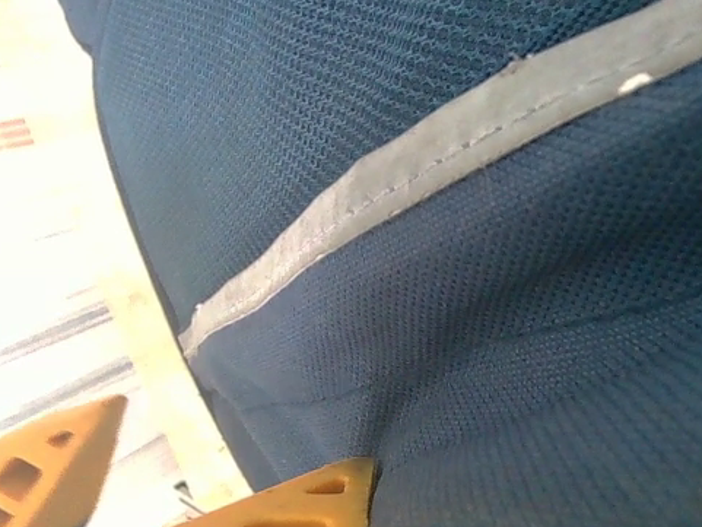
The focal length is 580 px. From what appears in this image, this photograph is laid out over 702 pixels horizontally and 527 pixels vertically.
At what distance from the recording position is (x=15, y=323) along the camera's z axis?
2.157ft

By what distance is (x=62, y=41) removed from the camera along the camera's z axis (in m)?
0.473

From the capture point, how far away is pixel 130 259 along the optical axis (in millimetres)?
551

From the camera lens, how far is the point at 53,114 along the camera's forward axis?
55.5cm

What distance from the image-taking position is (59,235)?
68.6 cm

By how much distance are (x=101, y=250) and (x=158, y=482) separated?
331mm

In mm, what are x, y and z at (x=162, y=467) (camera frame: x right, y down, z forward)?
(-242, 265, 755)

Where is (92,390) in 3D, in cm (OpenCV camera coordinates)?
(-30.7, 15.2, 70.5)

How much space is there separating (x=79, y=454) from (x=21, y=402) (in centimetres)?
57.5

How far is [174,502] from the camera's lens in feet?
2.520

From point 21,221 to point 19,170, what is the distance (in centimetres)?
5.7

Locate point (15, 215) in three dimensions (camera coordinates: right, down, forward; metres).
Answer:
(-0.370, -0.053, 0.661)

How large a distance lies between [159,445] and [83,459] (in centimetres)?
62.5

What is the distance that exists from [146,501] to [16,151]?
45.1 centimetres

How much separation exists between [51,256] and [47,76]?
0.758 ft

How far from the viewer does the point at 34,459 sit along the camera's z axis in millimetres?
165

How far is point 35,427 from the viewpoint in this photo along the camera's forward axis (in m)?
0.168

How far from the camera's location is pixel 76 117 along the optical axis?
51.4 cm

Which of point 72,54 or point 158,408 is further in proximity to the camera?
point 158,408
